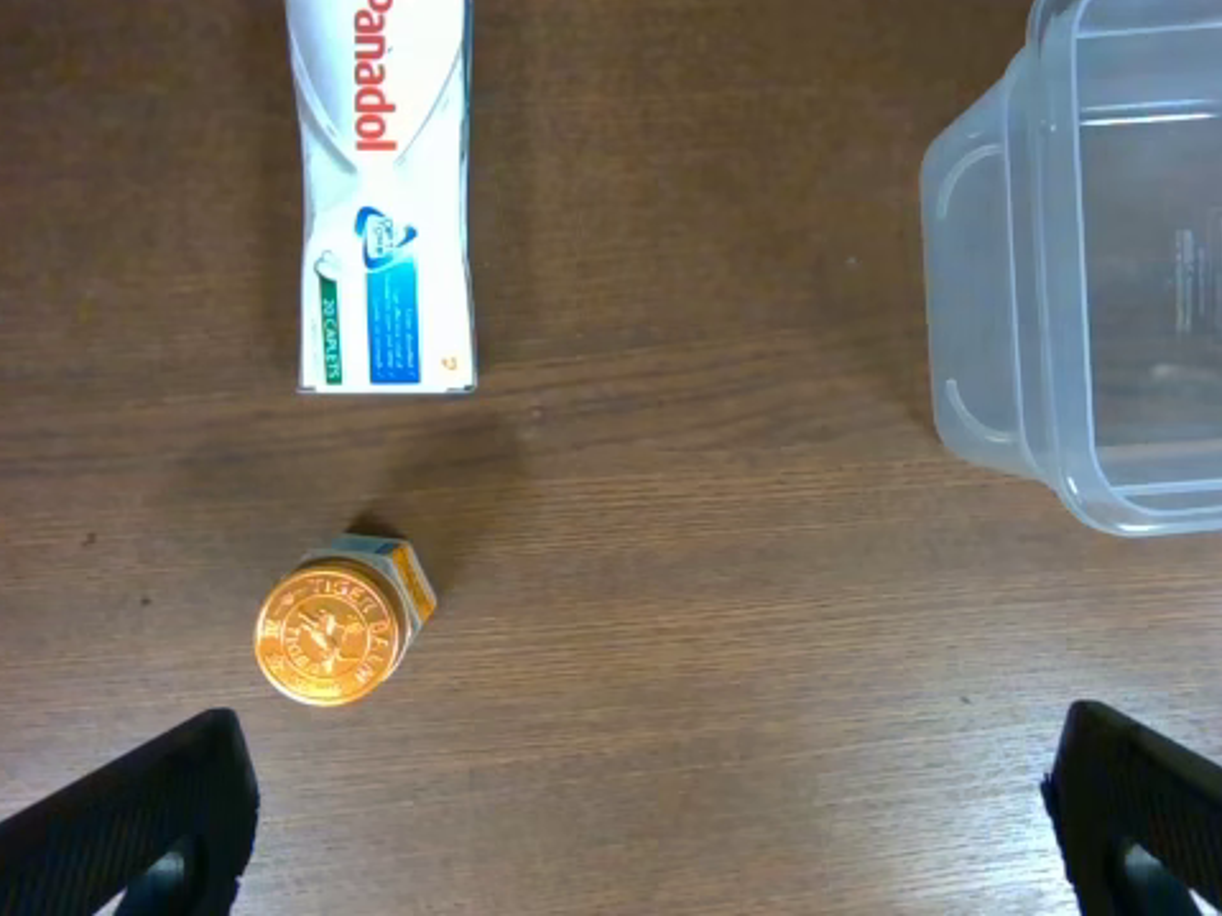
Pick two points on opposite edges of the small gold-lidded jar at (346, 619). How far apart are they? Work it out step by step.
Real size ≈ 3.8 cm
Edge pixels: (295, 571), (397, 667)
Apparent size = √((397 − 295)² + (667 − 571)²) = 140 px
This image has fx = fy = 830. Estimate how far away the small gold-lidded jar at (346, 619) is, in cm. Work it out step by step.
Distance = focal length × real size / apparent size = 830 × 3.8 / 140 = 22.5 cm
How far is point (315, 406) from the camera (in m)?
0.27
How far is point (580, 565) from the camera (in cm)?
28.0
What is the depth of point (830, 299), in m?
0.28
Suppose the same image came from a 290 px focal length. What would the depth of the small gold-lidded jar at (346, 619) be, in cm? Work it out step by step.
Distance = focal length × real size / apparent size = 290 × 3.8 / 140 = 7.9 cm
